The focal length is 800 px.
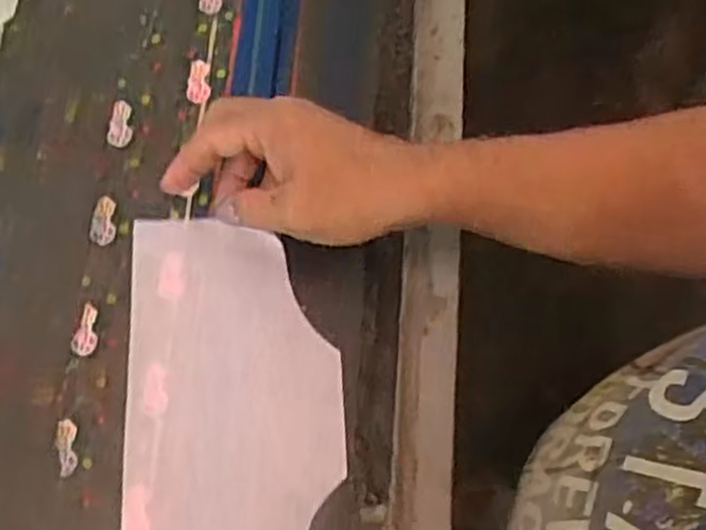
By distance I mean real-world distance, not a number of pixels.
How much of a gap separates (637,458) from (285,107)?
0.274 m

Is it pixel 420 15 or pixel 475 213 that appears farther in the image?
pixel 420 15

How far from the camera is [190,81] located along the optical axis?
1.965 feet

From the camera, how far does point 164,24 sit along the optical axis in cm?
62.1

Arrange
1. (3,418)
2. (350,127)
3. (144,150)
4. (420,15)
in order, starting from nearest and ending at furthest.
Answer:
(350,127) < (3,418) < (144,150) < (420,15)

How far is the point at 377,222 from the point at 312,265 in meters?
0.109

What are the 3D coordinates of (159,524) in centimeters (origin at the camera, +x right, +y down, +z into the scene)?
(-11.5, 15.7, 48.8)

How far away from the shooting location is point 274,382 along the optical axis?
510 millimetres

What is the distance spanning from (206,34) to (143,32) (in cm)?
4.7

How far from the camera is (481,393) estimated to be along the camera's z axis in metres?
1.337

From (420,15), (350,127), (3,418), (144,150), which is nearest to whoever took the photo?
(350,127)

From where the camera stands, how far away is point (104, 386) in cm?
52.0

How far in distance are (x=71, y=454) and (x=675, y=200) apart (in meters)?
0.395

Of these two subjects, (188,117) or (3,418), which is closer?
(3,418)

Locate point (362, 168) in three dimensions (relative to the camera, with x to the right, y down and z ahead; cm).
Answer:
(0.7, -5.4, 45.7)

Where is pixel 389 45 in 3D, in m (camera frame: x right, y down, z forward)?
(0.036, -0.196, 0.727)

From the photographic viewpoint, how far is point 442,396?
53.2 cm

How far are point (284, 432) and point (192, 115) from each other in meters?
0.241

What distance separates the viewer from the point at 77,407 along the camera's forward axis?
0.517m

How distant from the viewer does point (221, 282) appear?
53.2cm

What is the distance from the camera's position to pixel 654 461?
35.6 centimetres

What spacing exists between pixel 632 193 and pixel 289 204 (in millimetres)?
199

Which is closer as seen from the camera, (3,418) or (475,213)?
(475,213)
